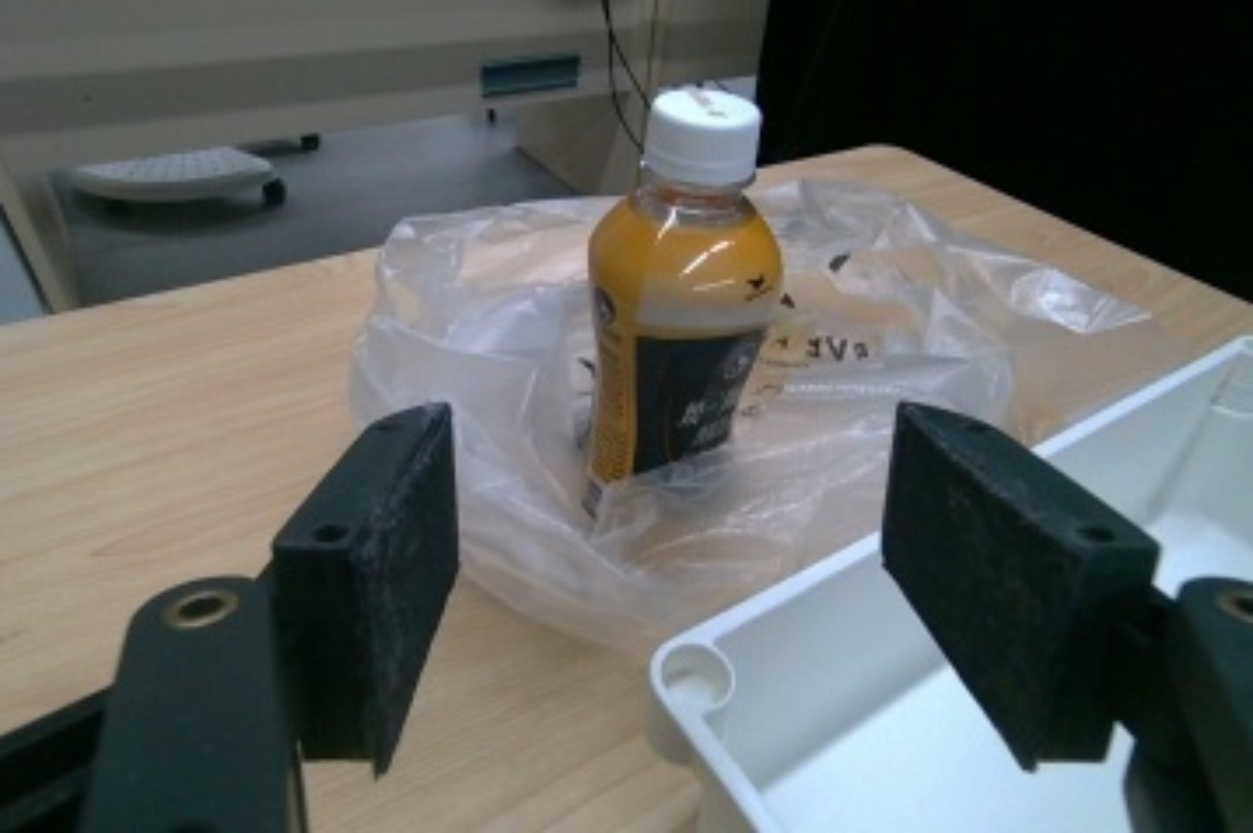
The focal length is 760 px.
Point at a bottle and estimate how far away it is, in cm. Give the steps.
Pixel: (684, 288)
Opposite edges: (592, 300), (781, 303)
Size in pixels = √((781 − 592)² + (303 − 300)²) = 189 px
Physical size ≈ 5.5 cm
Distance from the camera = focal length × physical size / size in pixels = 760 × 5.5 / 189 = 22.1 cm
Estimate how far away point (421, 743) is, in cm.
23.4
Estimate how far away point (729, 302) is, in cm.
20.9
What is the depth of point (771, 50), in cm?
141.4
